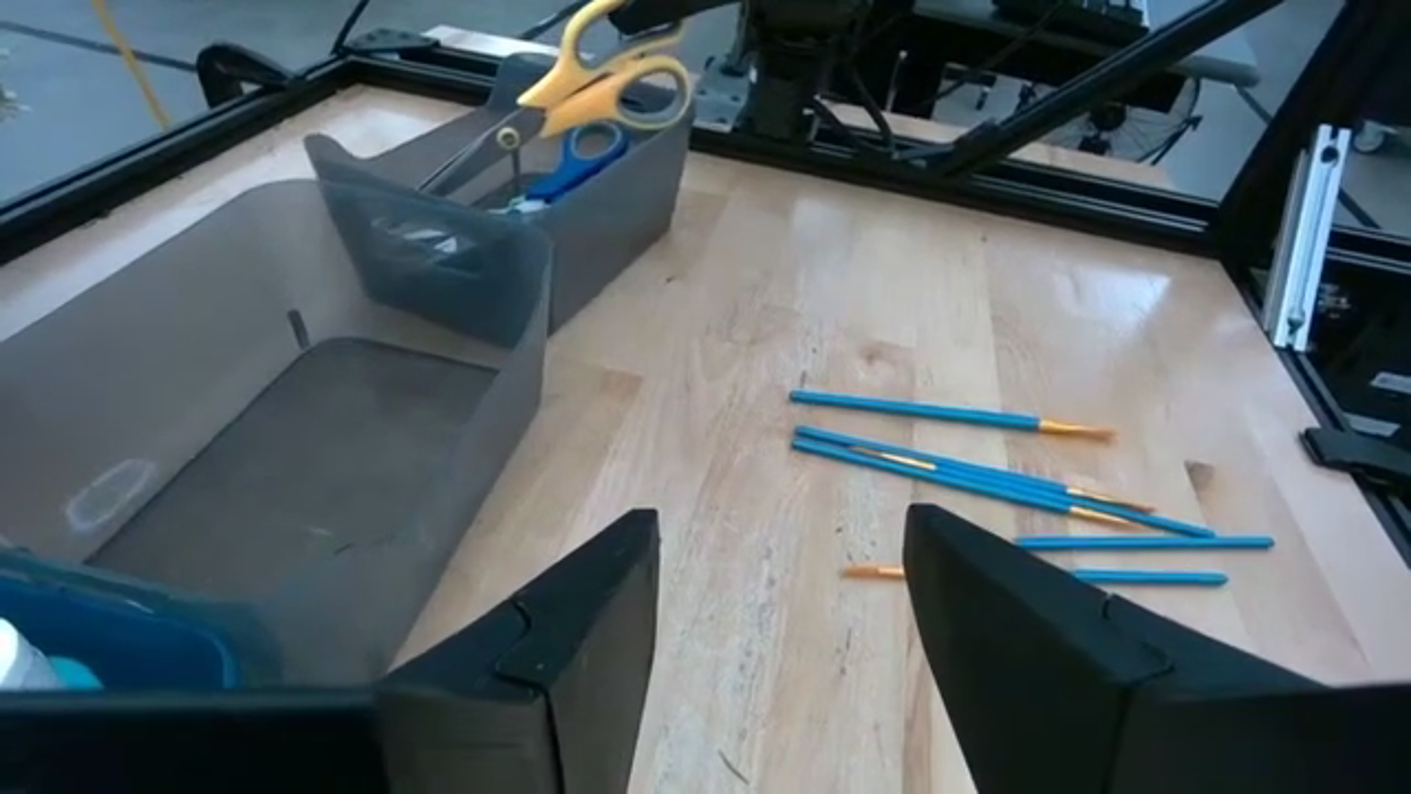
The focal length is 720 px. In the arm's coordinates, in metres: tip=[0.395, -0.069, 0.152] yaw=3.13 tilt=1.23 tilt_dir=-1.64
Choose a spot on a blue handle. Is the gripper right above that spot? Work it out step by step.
Blue handle: at (578, 157)
Where the gripper would land: below the picture
Gap right in the picture ≈ -0.077 m
Gap up in the picture ≈ 0.350 m
Picture right, in the arm's axes = (cos(yaw), sin(yaw)) = (cos(3.13), sin(3.13)) = (-1.000, 0.012)
Picture up, in the arm's axes = (-sin(yaw), cos(yaw)) = (-0.012, -1.000)
Move = gap right * picture right + gap up * picture up = -0.077 * (-1.000, 0.012) + 0.350 * (-0.012, -1.000) = (0.073, -0.351) m
New position = tip + move = (0.395, -0.069) + (0.073, -0.351) = (0.468, -0.420) m
Distance to move = sqrt(0.073^2 + (-0.351)^2) = 0.359 m
Lined up (within 0.02 m)? 0.359 >= 0.02, so no
